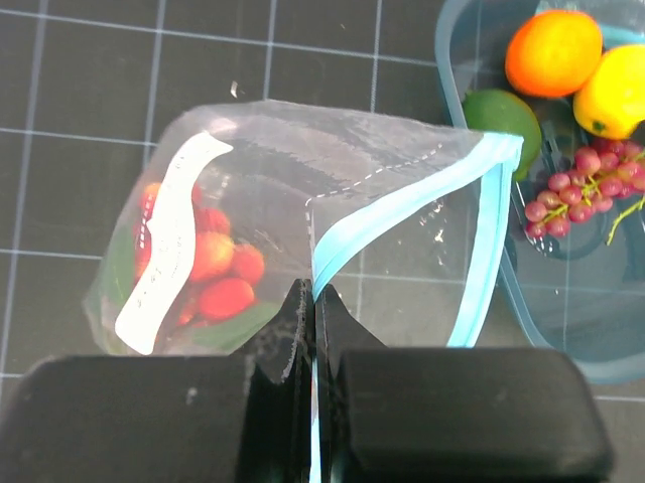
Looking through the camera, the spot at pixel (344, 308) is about 4.5 in away.
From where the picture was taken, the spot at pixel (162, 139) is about 14.3 in away.
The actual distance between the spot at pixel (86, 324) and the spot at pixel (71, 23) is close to 10.9 in.
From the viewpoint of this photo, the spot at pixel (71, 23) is 14.2 in away.
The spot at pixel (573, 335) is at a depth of 15.6 in.
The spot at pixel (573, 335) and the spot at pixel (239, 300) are 13.2 in apart.
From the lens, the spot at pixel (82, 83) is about 14.2 in away.
